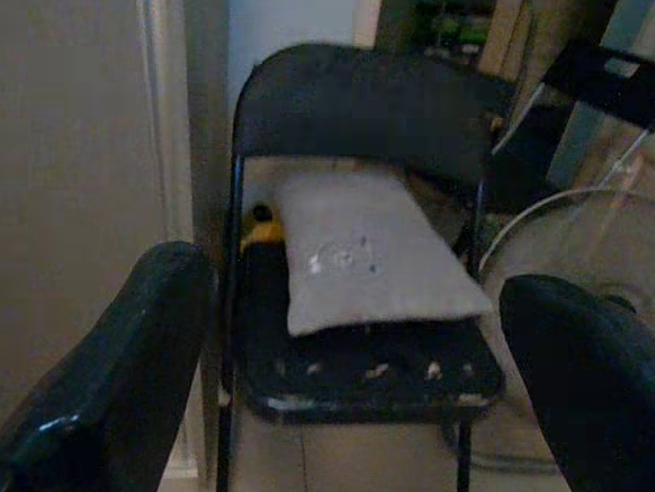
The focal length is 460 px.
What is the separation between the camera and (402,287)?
628mm

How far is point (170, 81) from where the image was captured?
430 mm

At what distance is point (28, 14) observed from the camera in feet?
1.355

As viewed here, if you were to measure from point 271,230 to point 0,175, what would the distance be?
1.466 feet

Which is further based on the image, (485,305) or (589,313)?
(485,305)

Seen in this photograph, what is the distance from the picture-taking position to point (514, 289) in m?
0.098

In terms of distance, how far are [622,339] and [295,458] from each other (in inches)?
34.90

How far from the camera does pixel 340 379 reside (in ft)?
1.961

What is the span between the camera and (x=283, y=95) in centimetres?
67.3

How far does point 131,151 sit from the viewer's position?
1.603 feet

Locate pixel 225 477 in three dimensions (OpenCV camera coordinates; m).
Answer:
(-0.156, 0.354, 0.697)

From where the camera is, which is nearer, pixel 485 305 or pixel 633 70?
pixel 485 305

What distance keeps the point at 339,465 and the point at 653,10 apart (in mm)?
1231

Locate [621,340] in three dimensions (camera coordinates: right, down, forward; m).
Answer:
(0.045, 0.014, 0.071)

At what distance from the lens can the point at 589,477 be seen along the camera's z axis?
0.251 ft

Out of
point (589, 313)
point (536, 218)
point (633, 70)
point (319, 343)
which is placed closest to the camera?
point (589, 313)

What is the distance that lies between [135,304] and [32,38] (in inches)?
18.73

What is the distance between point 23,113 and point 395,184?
0.551 m

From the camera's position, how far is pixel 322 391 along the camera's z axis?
583 millimetres

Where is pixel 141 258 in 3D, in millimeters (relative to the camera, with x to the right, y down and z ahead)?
(-37, 2, 89)

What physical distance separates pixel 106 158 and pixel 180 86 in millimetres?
134

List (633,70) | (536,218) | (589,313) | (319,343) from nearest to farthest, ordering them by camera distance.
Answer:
(589,313) → (319,343) → (536,218) → (633,70)

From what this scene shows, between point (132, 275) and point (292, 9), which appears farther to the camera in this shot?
point (292, 9)
